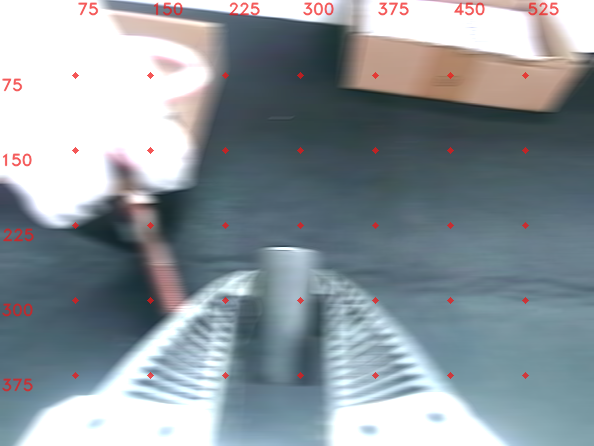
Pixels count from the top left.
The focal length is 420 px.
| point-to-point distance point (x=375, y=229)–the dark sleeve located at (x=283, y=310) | 17.1 cm |
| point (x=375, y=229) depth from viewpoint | 28.3 cm |
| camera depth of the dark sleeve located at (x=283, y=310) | 12.1 cm |
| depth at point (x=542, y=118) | 37.7 cm |
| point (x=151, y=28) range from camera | 34.2 cm |
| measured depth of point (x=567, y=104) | 39.4 cm |
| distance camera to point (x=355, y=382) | 9.0 cm |
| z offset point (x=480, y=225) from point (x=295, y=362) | 17.7 cm |
